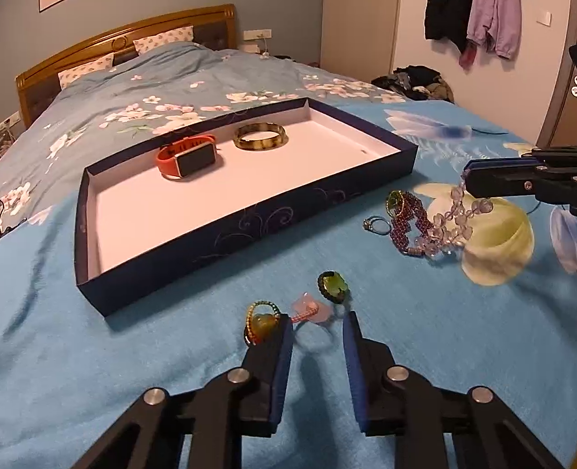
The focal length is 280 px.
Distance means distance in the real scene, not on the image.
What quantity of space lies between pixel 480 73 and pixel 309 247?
5.682 ft

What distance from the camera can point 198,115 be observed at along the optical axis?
0.577m

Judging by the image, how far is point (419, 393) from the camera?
0.063 meters

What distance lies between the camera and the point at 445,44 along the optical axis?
4.119 feet

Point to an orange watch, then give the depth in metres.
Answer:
(186, 159), 0.251 metres

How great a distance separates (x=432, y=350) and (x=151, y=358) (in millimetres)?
155

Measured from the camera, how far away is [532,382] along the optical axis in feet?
0.330

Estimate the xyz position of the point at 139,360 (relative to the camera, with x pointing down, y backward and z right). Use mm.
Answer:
(68, -129, -85)

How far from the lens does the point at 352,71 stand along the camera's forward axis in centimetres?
208.2

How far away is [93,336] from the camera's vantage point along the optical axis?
138 millimetres

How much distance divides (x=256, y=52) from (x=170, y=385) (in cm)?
254.1

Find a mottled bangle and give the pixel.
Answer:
[261,137]

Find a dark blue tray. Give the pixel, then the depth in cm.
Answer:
[249,220], 17.9 cm

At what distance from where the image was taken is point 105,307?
14.6 cm

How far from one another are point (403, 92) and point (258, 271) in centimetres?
169.6

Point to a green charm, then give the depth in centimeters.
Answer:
(334, 285), 15.9 centimeters

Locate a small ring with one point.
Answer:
(377, 225)

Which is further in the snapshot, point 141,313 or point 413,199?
point 413,199

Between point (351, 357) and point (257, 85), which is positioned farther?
point (257, 85)

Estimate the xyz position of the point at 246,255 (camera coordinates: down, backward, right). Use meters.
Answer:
(0.014, -0.186, -0.028)

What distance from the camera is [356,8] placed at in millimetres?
1693

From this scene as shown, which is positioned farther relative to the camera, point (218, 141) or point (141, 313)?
point (218, 141)

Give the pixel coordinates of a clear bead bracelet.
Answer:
(455, 220)
